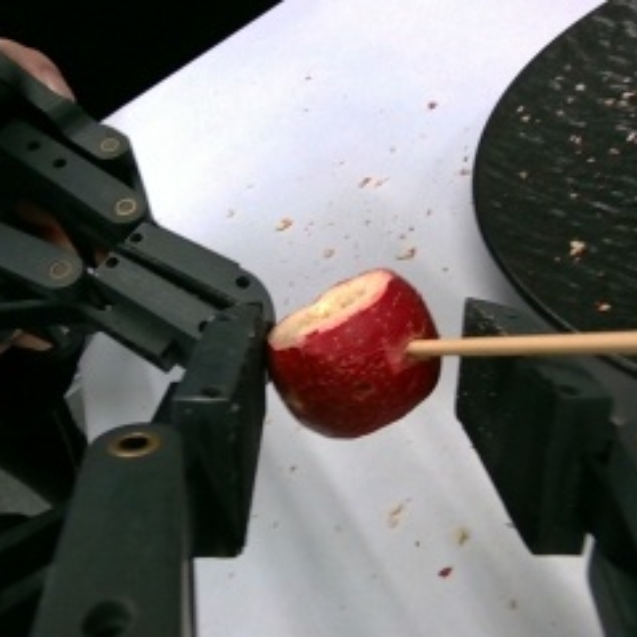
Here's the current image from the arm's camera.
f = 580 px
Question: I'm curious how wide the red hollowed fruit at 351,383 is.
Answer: 27 mm

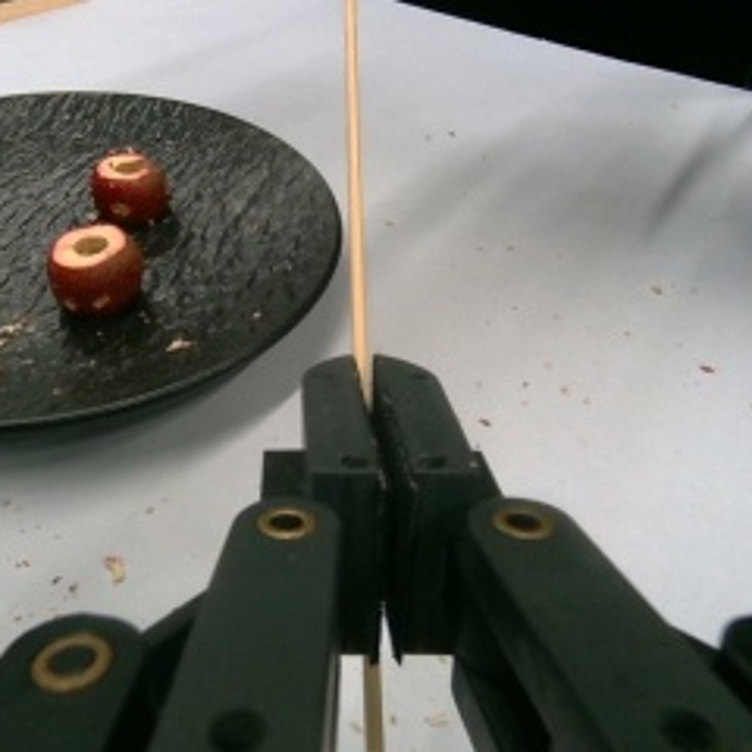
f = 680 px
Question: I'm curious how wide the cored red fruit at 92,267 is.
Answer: 29 mm

